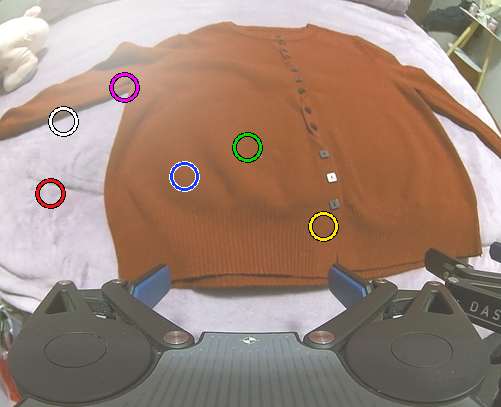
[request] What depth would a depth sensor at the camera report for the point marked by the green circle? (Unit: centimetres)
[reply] 26.5
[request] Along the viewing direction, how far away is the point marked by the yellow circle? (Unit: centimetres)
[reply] 23.6
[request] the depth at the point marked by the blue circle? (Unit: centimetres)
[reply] 24.7
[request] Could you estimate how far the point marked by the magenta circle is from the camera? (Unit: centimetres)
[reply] 30.7
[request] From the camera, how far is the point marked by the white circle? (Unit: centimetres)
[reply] 28.3
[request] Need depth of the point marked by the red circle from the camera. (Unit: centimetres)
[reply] 23.3
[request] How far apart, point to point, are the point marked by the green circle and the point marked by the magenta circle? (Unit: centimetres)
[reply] 22.3
